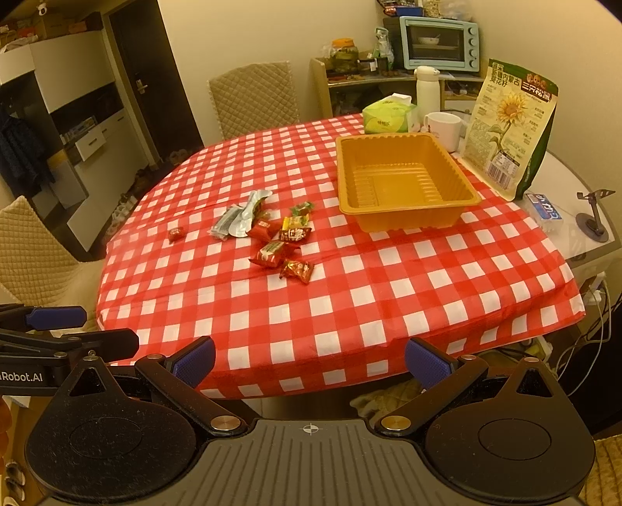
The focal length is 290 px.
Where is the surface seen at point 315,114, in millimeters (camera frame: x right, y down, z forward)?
(27, -922, 1557)

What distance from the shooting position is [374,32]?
1.19 m

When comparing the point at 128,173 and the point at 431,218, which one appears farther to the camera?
the point at 128,173

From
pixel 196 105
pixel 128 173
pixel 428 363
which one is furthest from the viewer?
pixel 128 173

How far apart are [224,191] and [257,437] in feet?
2.14

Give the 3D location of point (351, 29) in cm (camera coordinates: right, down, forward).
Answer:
(22.3, -131.4, 117.9)

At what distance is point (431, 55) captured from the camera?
108.5 centimetres

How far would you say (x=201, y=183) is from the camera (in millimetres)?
695

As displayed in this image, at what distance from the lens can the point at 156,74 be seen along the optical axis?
93.64 inches

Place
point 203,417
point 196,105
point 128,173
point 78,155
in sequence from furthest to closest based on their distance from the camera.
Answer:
point 128,173, point 78,155, point 196,105, point 203,417

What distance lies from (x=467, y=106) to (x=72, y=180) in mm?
2861

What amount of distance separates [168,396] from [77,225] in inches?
99.48

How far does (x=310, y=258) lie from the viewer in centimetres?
43.0

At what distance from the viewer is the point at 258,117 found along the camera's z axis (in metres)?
1.35

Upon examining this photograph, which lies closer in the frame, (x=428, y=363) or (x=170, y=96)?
(x=428, y=363)

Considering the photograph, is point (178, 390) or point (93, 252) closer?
point (178, 390)

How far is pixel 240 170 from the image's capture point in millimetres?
700

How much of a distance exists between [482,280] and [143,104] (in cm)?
368.1

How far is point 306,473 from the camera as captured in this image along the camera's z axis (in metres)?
0.04

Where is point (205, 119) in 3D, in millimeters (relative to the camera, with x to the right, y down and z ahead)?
(-626, -892, 1485)

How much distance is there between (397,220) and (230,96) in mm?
1275

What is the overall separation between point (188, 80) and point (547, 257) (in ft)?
5.87

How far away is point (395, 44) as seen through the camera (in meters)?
1.11
